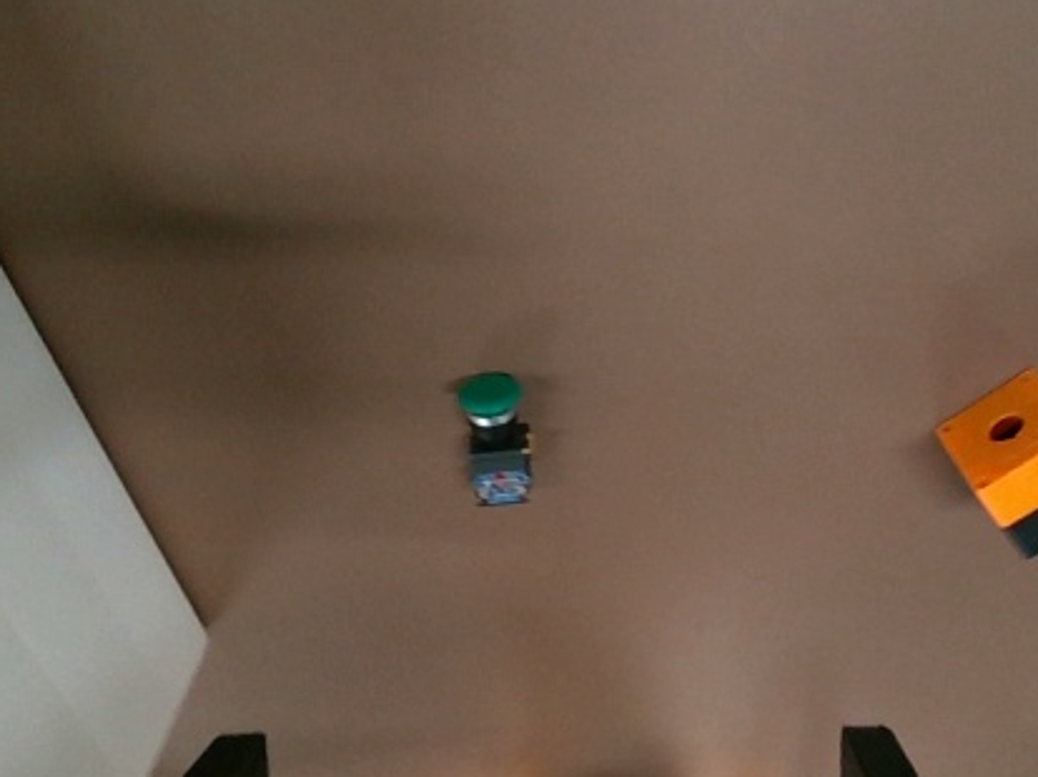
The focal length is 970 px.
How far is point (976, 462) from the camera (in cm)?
58.4
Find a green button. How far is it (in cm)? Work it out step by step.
Position in the image: (490, 394)
Opposite edges: (460, 396), (522, 396)
Size in pixels = 522 - 460 = 62 px
Real size ~ 3.7 cm
Distance from the camera = focal length * real size / size in pixels = 970 * 3.7 / 62 = 57.9 cm
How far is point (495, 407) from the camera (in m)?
0.573
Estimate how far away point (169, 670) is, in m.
0.615
